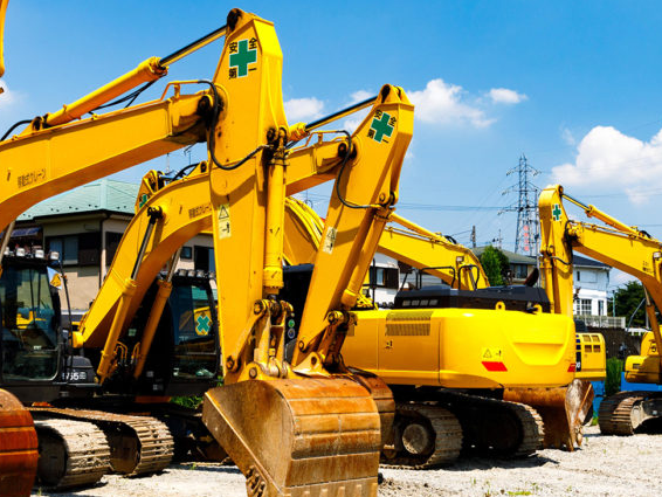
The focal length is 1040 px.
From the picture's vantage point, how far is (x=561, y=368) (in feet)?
47.8

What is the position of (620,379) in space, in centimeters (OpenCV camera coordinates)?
(851, 387, 3106)

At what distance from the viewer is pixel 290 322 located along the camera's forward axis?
1353 centimetres

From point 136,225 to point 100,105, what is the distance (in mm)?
2508

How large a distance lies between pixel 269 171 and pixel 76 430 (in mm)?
3592

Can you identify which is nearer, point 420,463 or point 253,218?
point 253,218

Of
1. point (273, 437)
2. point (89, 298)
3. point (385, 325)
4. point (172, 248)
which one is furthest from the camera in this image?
point (89, 298)

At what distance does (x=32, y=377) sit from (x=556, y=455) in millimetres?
8240

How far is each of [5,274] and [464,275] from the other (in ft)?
31.1

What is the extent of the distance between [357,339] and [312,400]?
22.8ft

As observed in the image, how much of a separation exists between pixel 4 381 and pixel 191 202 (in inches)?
118

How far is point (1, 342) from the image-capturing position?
36.4 feet

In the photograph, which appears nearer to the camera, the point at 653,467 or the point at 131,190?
the point at 653,467

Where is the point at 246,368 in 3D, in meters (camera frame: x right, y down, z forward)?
(-0.71, 1.01, 8.69)

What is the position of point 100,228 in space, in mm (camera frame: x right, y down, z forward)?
(-8312, -715, 37020)

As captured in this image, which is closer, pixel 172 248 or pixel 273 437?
pixel 273 437

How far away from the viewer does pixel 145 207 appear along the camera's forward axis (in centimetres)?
1277

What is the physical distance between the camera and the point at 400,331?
572 inches

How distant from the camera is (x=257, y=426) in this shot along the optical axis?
26.4 ft

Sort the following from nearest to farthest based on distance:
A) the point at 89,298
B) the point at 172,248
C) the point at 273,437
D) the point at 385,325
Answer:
the point at 273,437 < the point at 172,248 < the point at 385,325 < the point at 89,298

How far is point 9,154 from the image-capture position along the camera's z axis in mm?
10549

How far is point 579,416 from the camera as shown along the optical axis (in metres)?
17.3

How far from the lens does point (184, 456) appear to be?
13931 millimetres
